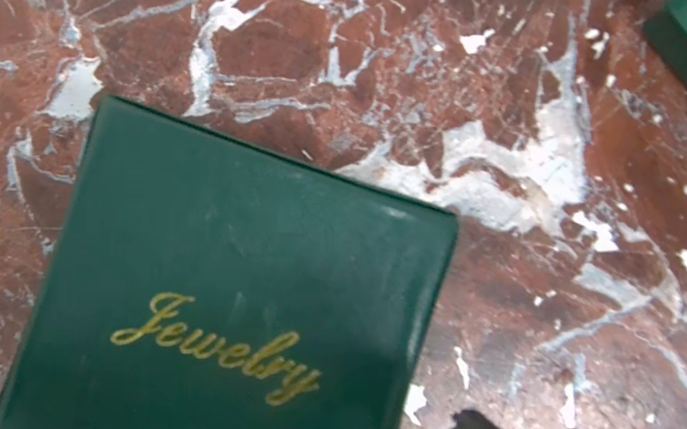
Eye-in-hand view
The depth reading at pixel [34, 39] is 13.7 cm.
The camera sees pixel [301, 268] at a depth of 11.6 cm.
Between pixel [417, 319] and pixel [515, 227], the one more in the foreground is pixel [417, 319].
